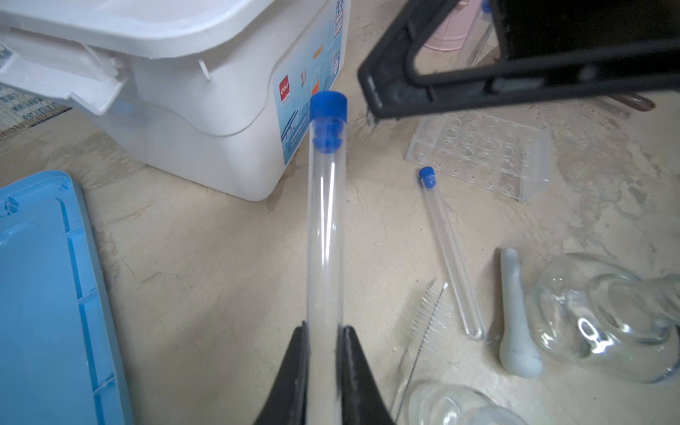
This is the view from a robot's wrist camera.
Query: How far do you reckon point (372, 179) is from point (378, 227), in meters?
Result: 0.058 m.
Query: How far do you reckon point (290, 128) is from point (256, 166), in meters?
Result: 0.060 m.
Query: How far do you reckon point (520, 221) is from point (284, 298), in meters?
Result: 0.250 m.
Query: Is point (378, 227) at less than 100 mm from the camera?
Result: No.
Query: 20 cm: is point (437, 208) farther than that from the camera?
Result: Yes.
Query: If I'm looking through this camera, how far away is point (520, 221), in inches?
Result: 9.7 in.
